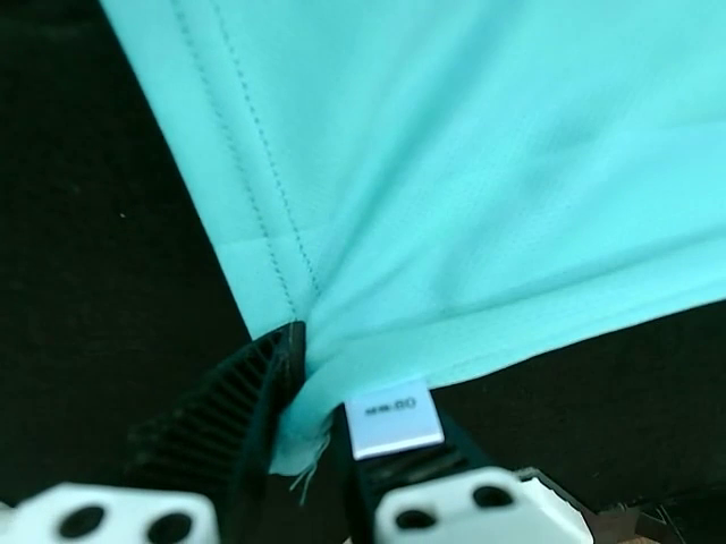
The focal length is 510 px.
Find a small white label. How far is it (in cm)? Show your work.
Position in the image: (391, 423)
Edges: (349, 428), (435, 410)
Size in pixels = sqrt((435 - 349)^2 + (428 - 410)^2) = 88 px
True size ≈ 1.6 cm
Distance from the camera = focal length * true size / size in pixels = 510 * 1.6 / 88 = 9.3 cm
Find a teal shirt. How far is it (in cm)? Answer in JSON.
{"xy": [454, 170], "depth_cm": 12.7}
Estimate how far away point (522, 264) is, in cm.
13.9
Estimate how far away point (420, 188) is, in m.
0.127
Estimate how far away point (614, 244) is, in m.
0.143
